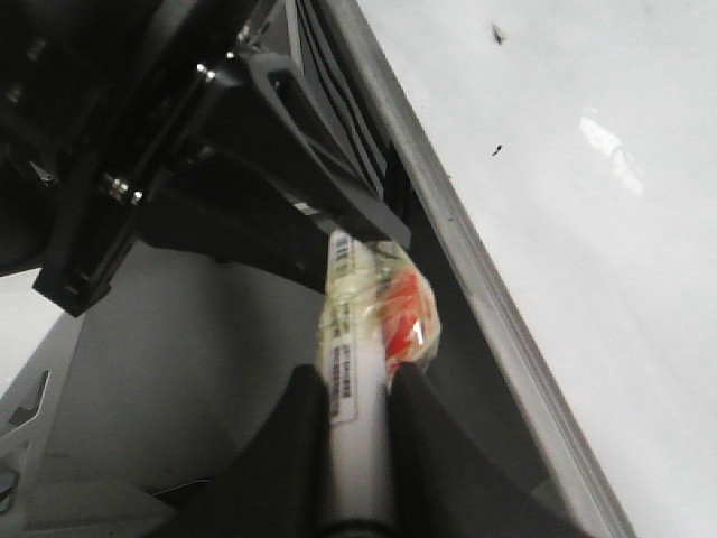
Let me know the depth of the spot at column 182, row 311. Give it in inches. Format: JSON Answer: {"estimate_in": 49.1}
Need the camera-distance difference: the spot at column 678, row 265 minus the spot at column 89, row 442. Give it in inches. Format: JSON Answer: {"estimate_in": -34.9}
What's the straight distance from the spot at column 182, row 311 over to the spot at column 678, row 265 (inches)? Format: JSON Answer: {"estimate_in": 46.2}
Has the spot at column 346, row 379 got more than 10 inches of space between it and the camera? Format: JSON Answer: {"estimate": false}
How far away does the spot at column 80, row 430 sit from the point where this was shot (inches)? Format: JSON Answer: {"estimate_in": 43.4}
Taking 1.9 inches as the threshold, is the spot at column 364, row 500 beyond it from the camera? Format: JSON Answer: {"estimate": true}
